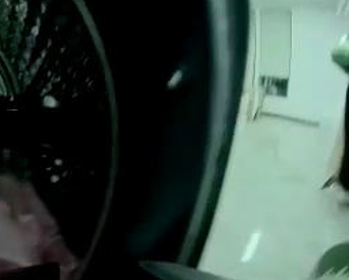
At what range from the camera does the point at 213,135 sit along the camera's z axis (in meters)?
0.161

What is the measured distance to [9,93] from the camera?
0.361 m

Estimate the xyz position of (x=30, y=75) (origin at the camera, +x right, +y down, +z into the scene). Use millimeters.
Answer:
(-278, -141, 341)

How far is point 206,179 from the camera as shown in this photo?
0.174 metres

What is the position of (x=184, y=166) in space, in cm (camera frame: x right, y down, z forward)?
(0.8, 2.0, 16.2)

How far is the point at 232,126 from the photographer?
230 millimetres

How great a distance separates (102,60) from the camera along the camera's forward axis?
15.3 cm

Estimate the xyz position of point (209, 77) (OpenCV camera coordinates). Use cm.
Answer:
(2.3, -3.9, 13.4)

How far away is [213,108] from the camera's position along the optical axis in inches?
5.86

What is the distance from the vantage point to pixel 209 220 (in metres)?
0.250

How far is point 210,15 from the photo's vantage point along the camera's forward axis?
4.45 inches

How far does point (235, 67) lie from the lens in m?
0.195
